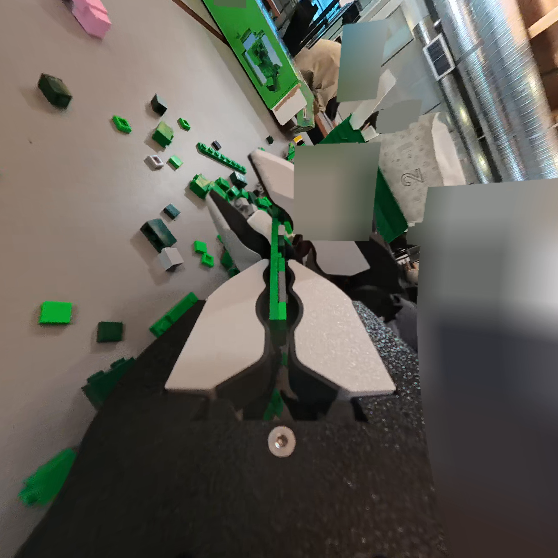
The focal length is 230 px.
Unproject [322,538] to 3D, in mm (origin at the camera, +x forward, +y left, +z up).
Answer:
(38, -7, -42)

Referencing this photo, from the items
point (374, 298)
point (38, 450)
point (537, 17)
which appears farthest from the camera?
point (537, 17)

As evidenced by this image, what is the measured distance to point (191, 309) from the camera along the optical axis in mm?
90

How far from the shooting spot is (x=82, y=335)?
0.091 m

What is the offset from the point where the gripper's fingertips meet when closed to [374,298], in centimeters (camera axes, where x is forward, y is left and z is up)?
(1.5, -6.4, -2.2)

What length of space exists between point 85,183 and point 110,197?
1.1cm

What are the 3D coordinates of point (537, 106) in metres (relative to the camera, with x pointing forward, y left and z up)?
(3.262, -3.602, 2.400)

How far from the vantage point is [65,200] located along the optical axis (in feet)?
0.347

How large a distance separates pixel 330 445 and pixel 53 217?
133 millimetres

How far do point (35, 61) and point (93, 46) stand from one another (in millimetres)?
59

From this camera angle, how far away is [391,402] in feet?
0.199

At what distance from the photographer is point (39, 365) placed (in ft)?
0.258

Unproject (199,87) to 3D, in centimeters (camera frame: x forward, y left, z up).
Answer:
(26.6, 9.1, 21.8)

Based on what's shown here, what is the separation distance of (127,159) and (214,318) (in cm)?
12.5

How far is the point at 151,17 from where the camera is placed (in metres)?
0.245

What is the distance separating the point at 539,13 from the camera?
3.204 metres

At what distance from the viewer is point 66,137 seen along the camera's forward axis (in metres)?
0.118

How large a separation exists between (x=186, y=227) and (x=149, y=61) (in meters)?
0.172

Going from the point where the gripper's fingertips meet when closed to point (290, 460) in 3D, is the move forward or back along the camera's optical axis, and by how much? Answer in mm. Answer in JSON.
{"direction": "back", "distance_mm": 97}

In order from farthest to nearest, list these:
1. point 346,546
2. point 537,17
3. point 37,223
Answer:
point 537,17 > point 37,223 > point 346,546

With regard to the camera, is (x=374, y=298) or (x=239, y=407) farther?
(x=374, y=298)

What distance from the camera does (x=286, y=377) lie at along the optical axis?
170 mm

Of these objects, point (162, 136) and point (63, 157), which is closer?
point (63, 157)

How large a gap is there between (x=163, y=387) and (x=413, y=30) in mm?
7352

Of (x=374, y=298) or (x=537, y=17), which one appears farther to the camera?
(x=537, y=17)

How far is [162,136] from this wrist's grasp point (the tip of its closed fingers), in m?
0.128

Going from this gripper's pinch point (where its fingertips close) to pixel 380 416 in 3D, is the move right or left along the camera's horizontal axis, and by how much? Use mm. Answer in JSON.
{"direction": "right", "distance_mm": 25}
